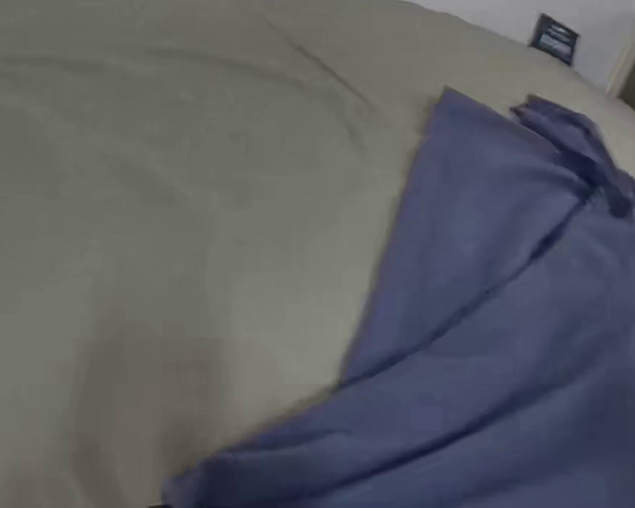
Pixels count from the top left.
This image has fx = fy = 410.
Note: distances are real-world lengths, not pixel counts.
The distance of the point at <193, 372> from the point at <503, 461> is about 13.5cm.
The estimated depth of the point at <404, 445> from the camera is 14.5cm.
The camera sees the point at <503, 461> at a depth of 15.5cm.
